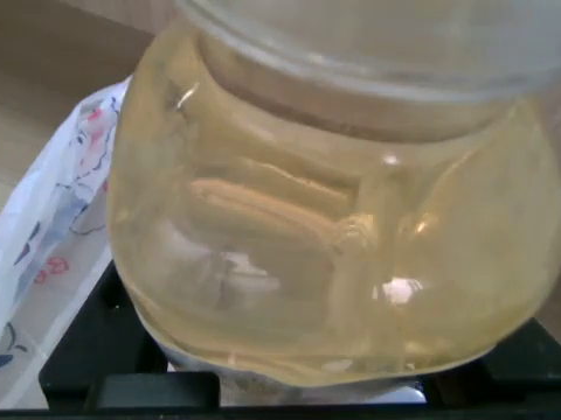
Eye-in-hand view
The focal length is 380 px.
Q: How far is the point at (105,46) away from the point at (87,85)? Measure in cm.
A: roughly 7.5cm
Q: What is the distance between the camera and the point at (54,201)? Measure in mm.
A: roughly 259mm
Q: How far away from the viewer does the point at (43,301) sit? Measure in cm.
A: roughly 29.5cm
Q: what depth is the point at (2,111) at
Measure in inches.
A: roughly 14.6in
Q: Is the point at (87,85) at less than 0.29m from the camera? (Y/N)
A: N
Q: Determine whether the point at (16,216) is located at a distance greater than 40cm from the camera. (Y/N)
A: N
